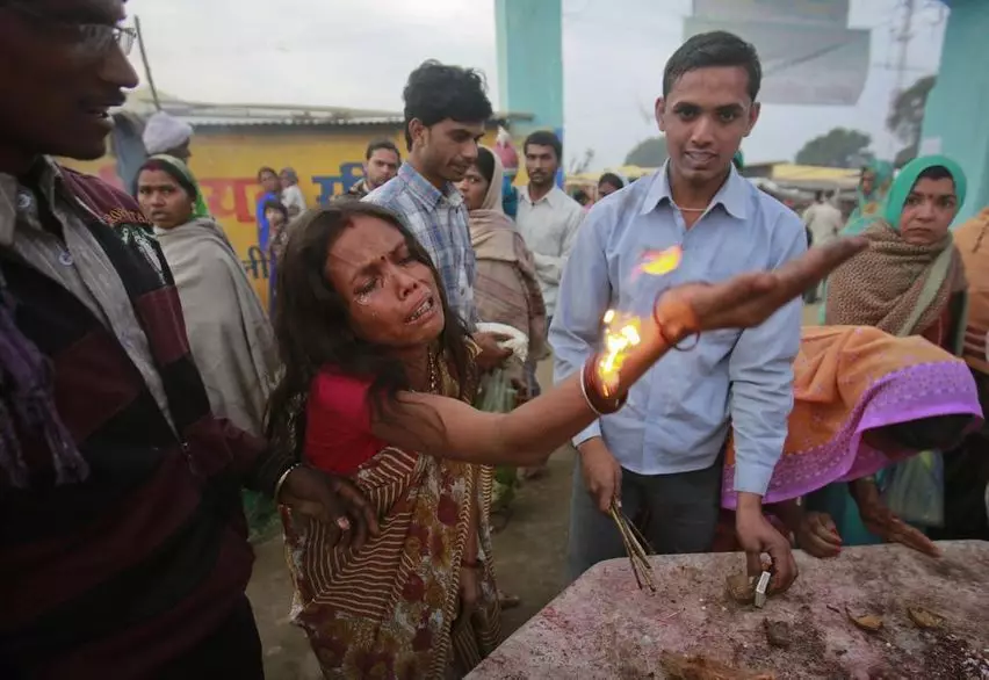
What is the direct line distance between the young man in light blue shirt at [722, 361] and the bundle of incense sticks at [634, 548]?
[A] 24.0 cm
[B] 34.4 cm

[B] 34.4 cm

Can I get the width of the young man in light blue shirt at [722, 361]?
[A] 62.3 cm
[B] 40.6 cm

[B] 40.6 cm

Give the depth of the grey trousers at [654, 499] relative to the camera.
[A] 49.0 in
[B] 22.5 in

[A] 49.0 in

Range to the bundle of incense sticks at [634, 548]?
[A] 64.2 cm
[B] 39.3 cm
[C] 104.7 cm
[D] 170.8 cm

[C] 104.7 cm

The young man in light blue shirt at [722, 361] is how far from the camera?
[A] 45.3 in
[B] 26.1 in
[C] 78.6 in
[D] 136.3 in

[A] 45.3 in

